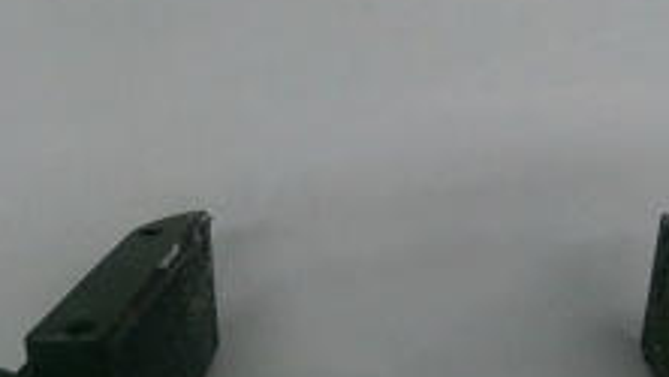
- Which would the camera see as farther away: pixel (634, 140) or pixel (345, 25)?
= pixel (345, 25)
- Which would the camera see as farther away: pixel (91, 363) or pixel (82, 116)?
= pixel (82, 116)
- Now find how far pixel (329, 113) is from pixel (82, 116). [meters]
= 0.053
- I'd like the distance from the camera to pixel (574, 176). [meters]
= 0.128
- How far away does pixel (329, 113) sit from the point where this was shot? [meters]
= 0.140
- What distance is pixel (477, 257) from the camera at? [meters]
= 0.121
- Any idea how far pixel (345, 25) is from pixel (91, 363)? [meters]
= 0.106
